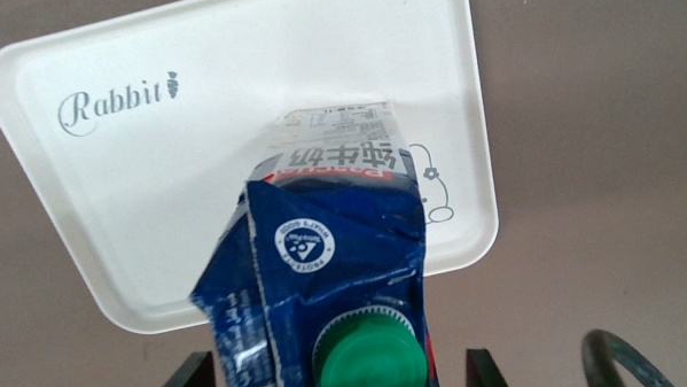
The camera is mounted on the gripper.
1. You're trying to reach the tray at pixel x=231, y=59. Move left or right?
Left
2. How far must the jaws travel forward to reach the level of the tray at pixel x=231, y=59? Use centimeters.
~12.7 centimeters
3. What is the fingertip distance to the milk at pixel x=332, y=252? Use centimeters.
~5.8 centimeters
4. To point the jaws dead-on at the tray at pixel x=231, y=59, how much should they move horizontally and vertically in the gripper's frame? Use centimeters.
Left: 7.4 centimeters, up: 13.1 centimeters
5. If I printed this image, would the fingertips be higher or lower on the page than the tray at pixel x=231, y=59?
Lower
